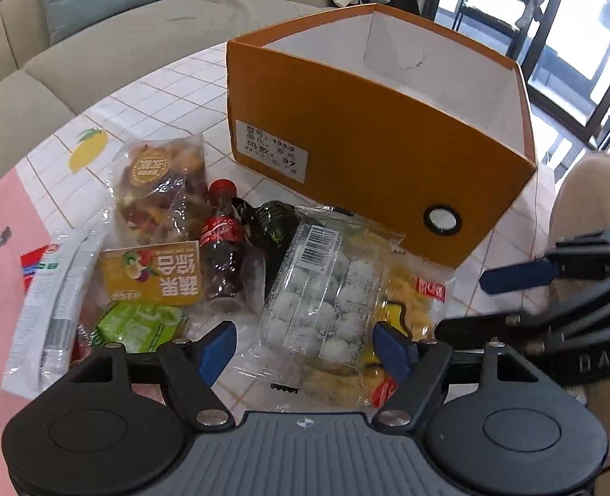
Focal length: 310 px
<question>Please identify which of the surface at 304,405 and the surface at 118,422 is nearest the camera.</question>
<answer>The surface at 118,422</answer>
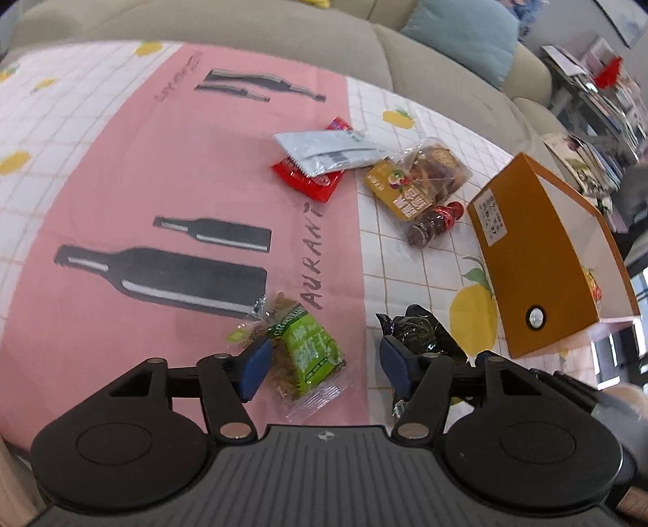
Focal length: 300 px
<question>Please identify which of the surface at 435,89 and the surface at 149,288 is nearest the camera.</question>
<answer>The surface at 149,288</answer>
